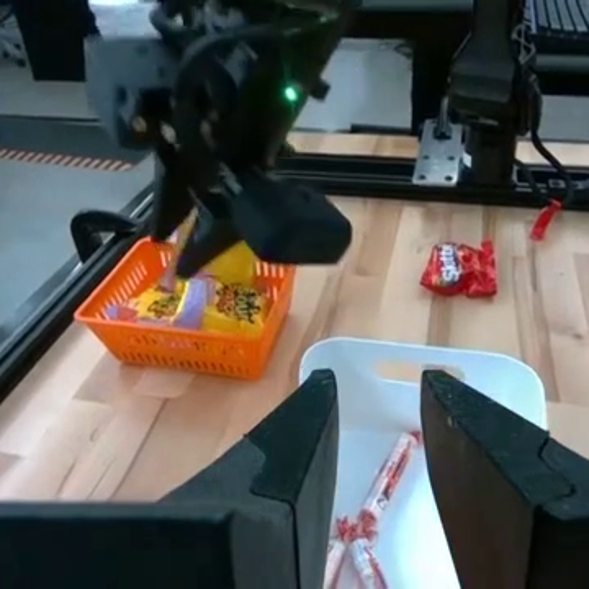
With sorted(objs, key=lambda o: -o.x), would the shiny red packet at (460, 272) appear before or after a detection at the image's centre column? Before.
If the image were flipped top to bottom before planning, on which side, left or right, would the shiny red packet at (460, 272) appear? Right.
